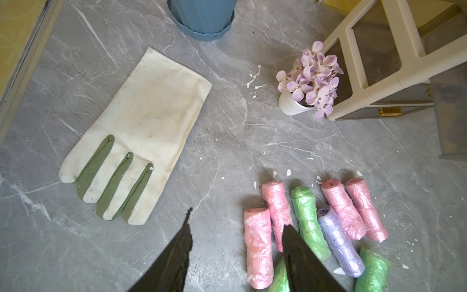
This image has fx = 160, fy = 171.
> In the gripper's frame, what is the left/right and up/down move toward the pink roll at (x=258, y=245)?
Right by 3.5 cm / down by 15.4 cm.
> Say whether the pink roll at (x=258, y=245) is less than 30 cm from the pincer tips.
Yep.
